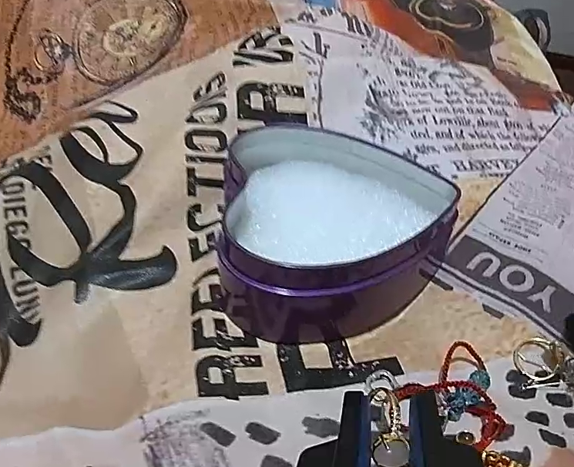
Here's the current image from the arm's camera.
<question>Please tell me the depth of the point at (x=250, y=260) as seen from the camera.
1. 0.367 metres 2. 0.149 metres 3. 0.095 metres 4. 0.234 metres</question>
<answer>2</answer>
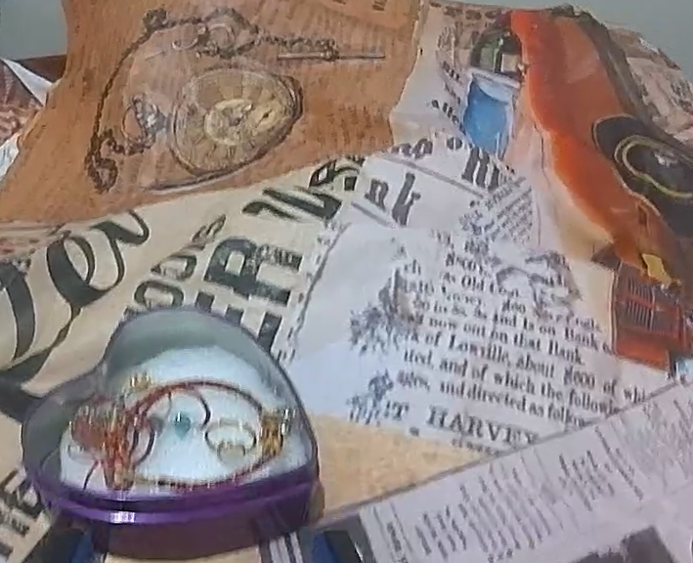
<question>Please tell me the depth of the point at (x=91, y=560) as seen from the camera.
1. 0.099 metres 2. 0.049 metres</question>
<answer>1</answer>
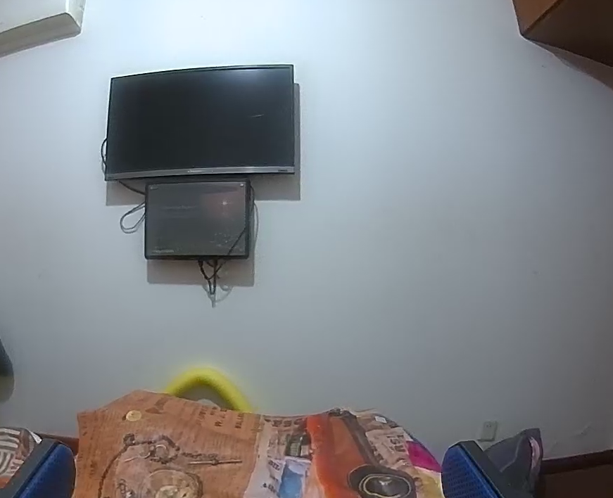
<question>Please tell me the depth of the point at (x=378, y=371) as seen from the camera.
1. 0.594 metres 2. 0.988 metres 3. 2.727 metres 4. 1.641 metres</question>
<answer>4</answer>
